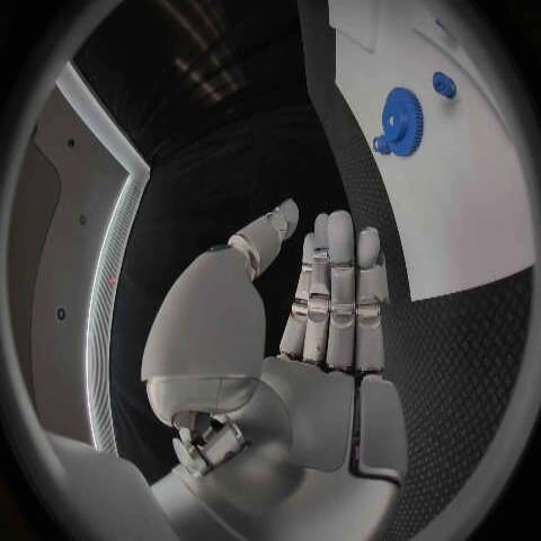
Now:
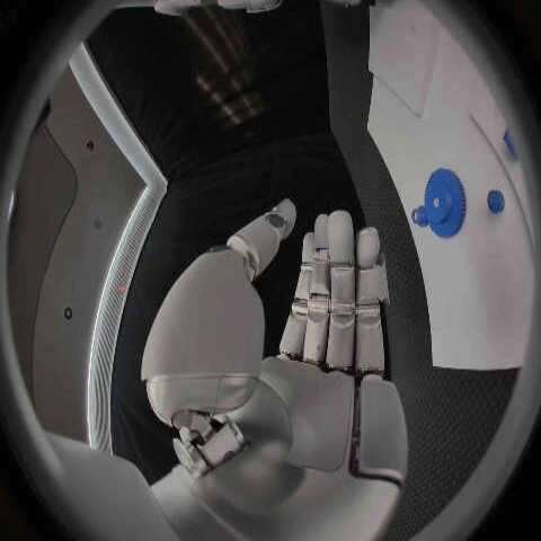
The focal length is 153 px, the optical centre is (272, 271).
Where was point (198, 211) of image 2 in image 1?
[183, 191]
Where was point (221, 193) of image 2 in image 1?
[204, 171]
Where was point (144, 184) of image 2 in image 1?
[126, 172]
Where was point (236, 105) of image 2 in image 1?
[216, 82]
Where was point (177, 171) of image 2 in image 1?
[159, 155]
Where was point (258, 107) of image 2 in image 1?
[239, 81]
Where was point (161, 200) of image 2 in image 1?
[145, 186]
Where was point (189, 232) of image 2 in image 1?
[175, 213]
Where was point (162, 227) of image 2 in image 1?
[148, 213]
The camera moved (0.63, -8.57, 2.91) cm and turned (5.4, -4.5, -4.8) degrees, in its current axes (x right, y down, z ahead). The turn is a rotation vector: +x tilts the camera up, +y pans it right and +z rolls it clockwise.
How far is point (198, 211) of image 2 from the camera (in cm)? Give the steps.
Same point in image 1: (183, 191)
Lens distortion: too large to triangulate
Depth by eye ≈ 124.9 cm
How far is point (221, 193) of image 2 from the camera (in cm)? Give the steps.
Same point in image 1: (204, 171)
Lens distortion: too large to triangulate
Depth by eye ≈ 125.2 cm
